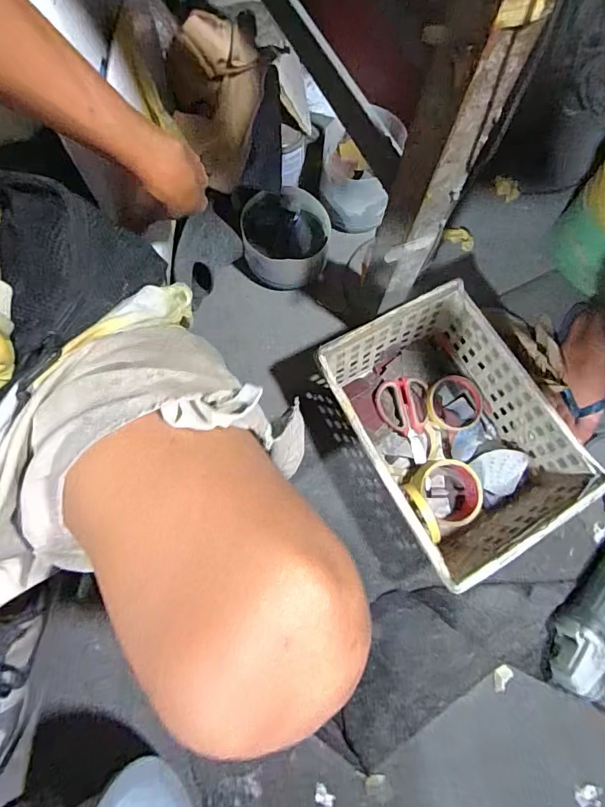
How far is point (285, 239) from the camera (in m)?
0.74
